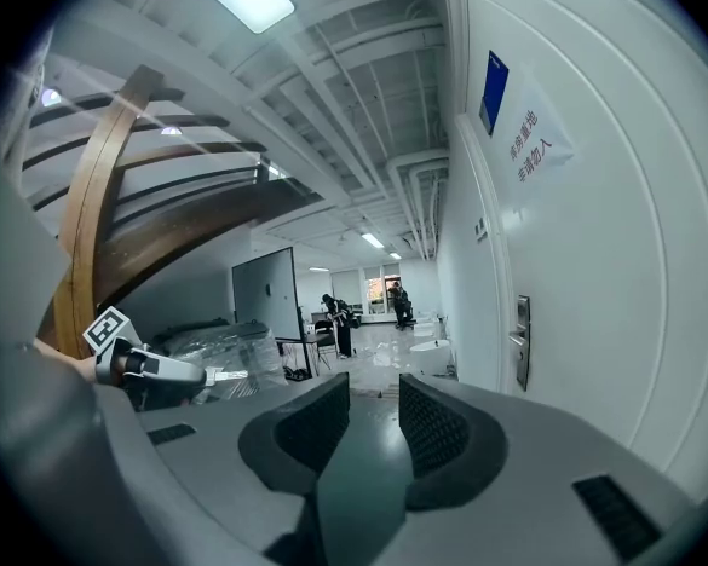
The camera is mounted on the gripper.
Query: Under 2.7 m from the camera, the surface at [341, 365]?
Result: No.
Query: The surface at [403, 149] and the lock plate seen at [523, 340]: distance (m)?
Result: 1.91 m.
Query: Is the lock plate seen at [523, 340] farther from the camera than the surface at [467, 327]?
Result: No.
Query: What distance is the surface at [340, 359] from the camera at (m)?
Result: 3.91 m.
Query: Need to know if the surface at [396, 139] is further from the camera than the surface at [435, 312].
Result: No.
